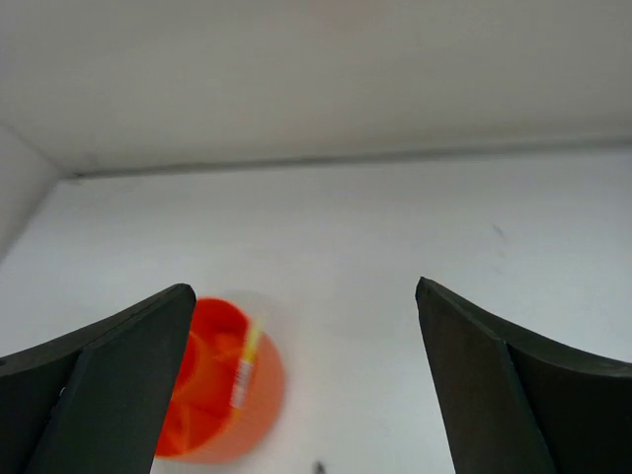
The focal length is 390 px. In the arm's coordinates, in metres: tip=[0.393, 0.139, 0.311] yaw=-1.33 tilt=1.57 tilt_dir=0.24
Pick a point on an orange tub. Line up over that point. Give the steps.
Orange tub: at (200, 430)
Going straight down, the gripper lands at: (403, 450)
Offset right in the image ≈ -0.165 m
Offset up in the image ≈ 0.011 m
Image right, in the arm's axes = (cos(yaw), sin(yaw)) = (cos(-1.33), sin(-1.33)) = (0.238, -0.971)
Image up, in the arm's axes = (-sin(yaw), cos(yaw)) = (0.971, 0.238)
Move = offset right * image right + offset up * image up = -0.165 * (0.238, -0.971) + 0.011 * (0.971, 0.238) = (-0.029, 0.163) m
New position = tip + move = (0.393, 0.139) + (-0.029, 0.163) = (0.364, 0.302) m
Distance to move = sqrt((-0.029)^2 + 0.163^2) = 0.166 m
Lined up before the move (within 0.02 m)? 0.166 >= 0.02, so no
